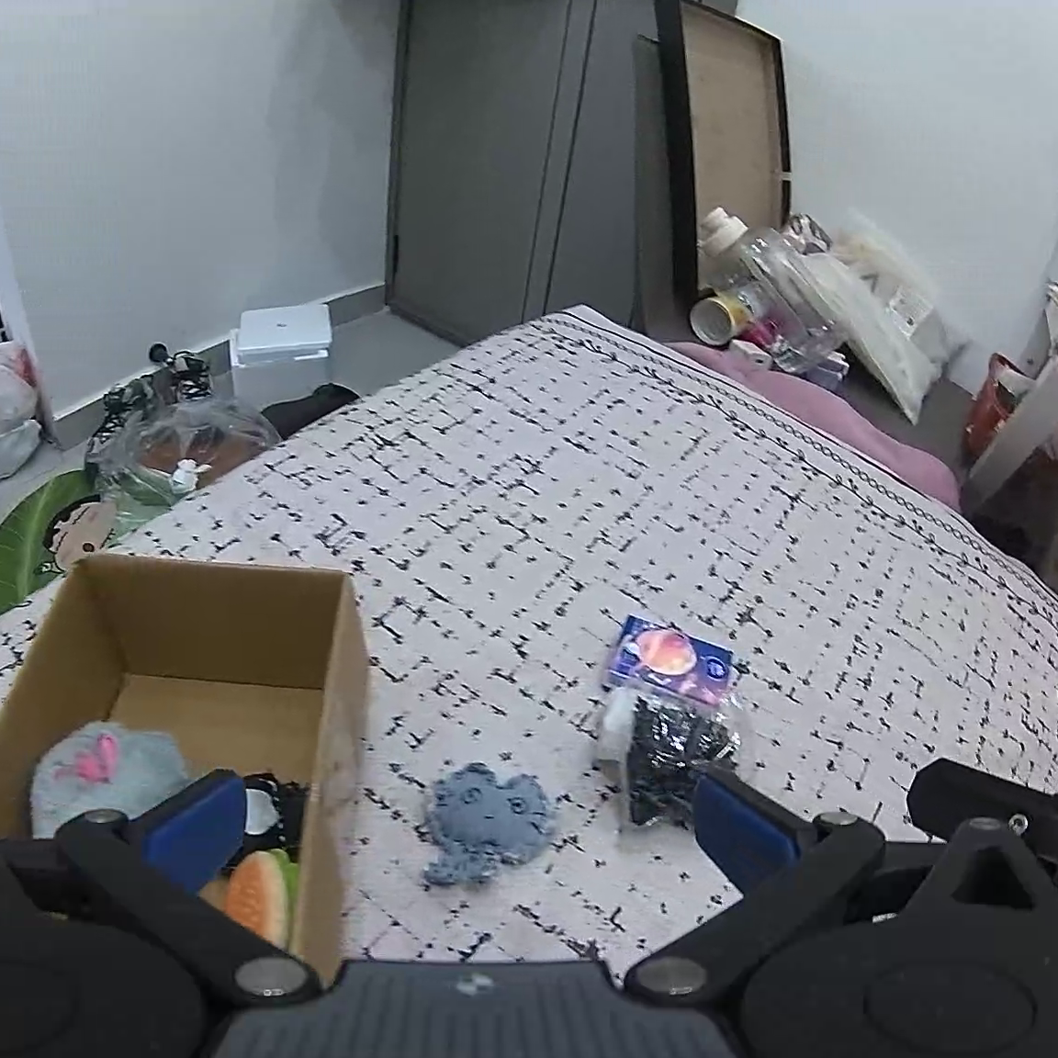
Hooking the orange slice-shaped plush at 260,896 and towing it leftward across the picture would take it which way, away from the centre or toward the centre?
Away from the centre.
From the camera's view, which side of the blue knitted soft toy faces away from the orange slice-shaped plush at 260,896, left or right, so a sideways reach there won't hit the orange slice-shaped plush at 260,896?
Right.
Starting at the middle of the photo, does the path to the white bin at 283,343 head towards or away from the right border?
Away from.
To slide the white bin at 283,343 toward the centre of the photo, which side of it should you push on, right or left?
Left.
